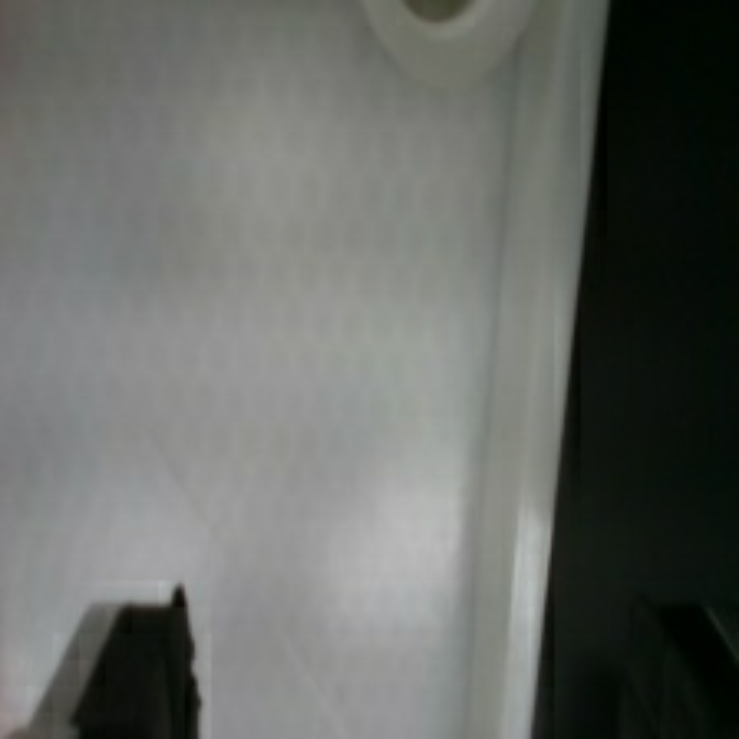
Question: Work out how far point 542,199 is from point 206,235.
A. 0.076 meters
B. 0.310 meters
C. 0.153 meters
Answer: A

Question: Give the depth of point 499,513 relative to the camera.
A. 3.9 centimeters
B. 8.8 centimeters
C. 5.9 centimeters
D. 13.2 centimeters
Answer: D

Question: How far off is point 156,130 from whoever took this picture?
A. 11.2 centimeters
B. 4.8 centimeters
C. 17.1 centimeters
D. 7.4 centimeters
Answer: A

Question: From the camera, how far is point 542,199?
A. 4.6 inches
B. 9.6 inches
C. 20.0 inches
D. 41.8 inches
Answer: A

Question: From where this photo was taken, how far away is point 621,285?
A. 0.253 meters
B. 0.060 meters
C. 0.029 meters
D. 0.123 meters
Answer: D

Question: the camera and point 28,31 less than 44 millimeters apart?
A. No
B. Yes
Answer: A

